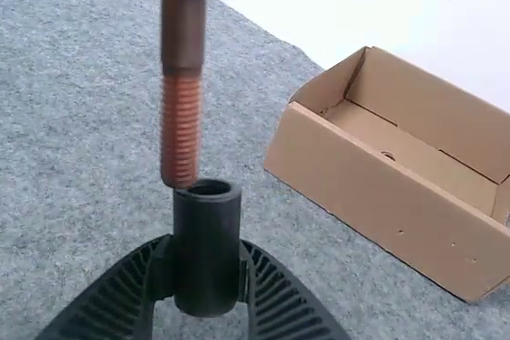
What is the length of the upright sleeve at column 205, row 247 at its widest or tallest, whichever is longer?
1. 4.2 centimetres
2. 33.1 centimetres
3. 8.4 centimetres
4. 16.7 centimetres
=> 1
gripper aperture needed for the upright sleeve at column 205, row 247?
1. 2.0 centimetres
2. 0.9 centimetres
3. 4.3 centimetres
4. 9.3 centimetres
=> 1
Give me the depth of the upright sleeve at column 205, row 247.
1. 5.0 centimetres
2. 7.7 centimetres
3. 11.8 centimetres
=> 3
